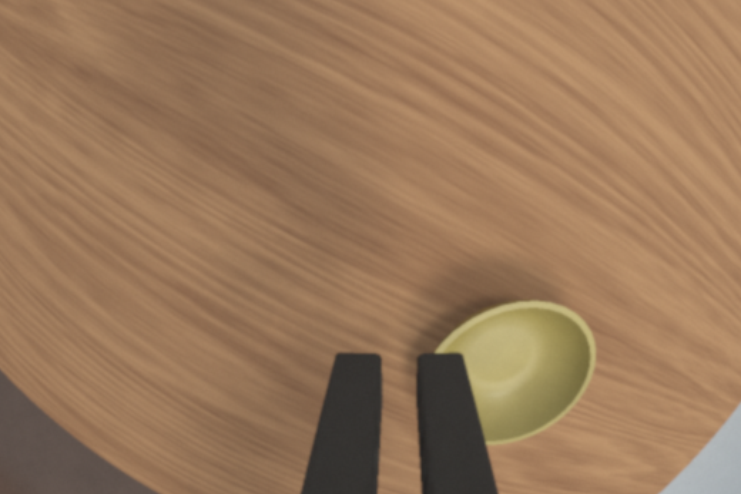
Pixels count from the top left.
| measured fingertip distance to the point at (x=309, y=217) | 9.0 centimeters |
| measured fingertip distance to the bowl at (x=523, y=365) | 11.3 centimeters |
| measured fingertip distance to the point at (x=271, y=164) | 10.8 centimeters |
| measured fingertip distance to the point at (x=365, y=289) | 7.8 centimeters |
